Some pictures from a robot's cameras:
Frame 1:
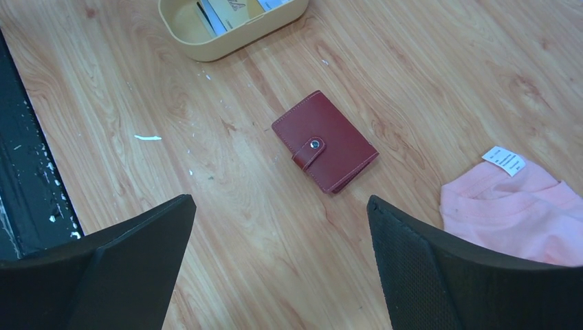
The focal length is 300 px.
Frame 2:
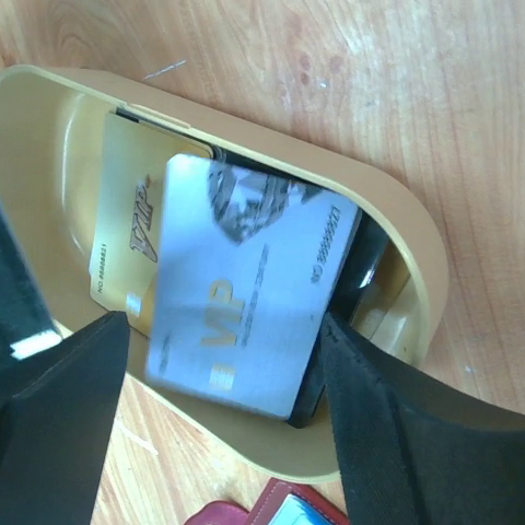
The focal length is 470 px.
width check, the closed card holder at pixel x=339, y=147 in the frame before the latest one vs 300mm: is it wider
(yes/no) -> No.
